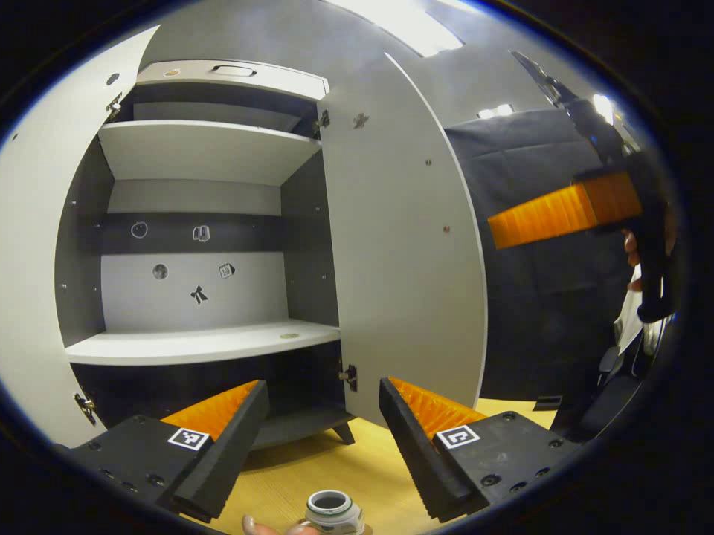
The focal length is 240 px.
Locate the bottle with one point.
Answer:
(332, 511)

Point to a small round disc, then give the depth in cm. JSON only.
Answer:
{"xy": [289, 336], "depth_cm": 39.7}

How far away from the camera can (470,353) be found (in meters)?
0.234

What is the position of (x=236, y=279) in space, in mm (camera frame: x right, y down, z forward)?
(-310, 34, 561)

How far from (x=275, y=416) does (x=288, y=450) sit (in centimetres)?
12.9

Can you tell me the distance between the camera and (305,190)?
549 mm

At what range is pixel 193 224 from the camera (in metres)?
0.498

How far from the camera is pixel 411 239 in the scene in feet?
0.987

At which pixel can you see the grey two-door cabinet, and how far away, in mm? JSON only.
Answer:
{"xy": [205, 223], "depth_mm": 520}

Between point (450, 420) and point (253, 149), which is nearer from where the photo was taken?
point (450, 420)

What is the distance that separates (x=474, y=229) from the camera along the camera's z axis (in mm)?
234

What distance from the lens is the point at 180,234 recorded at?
473mm

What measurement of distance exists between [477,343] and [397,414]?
0.559 ft

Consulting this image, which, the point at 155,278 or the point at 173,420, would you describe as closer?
the point at 173,420

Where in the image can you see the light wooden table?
(367, 461)

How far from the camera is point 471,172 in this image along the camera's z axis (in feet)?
3.415

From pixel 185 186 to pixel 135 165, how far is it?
0.565 ft

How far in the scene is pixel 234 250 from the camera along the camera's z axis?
56.4 centimetres

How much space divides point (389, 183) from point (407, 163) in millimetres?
43

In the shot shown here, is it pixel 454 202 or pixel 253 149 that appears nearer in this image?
pixel 454 202

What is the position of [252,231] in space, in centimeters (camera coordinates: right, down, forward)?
(-28.5, -11.5, 60.2)
